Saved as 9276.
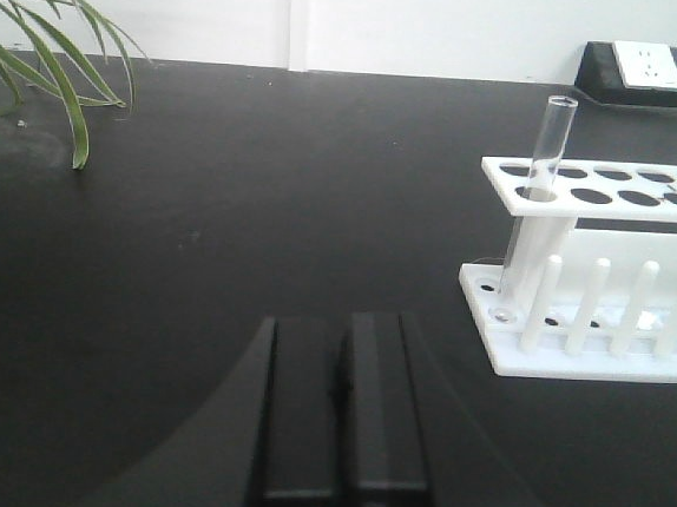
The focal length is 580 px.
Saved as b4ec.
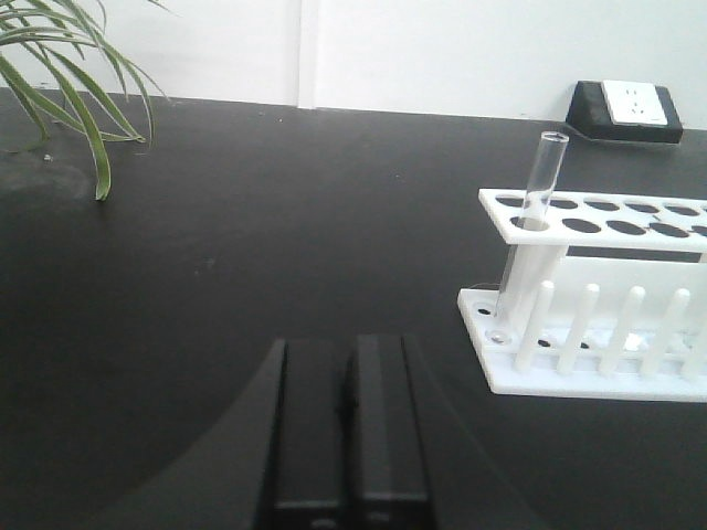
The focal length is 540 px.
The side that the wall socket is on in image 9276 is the right.
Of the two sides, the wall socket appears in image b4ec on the right.
